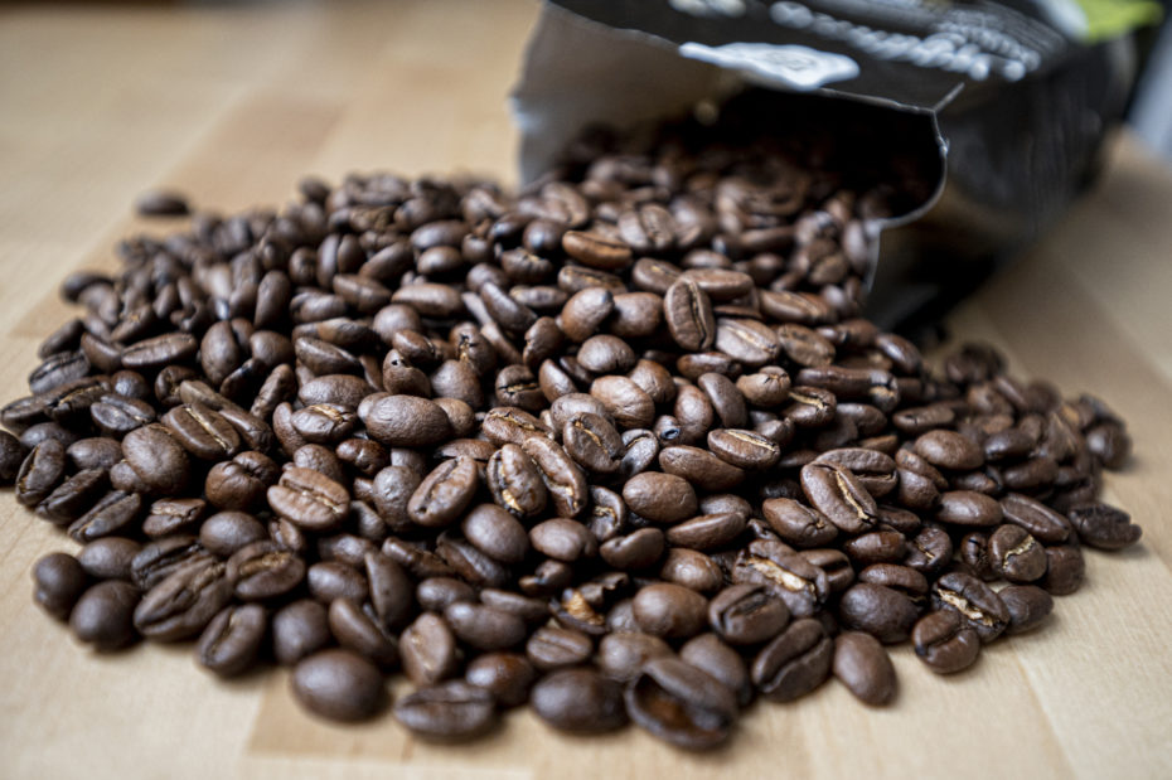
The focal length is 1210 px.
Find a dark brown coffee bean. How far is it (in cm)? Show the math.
Position in the image: (681, 705)
Edge pixels: (631, 683), (731, 726)
Size in pixels = √((731 − 631)² + (726 − 683)²) = 109 px
Actual size ≈ 1.1 cm
Distance = focal length × actual size ÷ size in pixels = 1210 × 1.1 ÷ 109 = 12.2 cm
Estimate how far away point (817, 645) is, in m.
0.14
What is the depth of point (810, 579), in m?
0.14
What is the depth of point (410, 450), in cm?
15.0
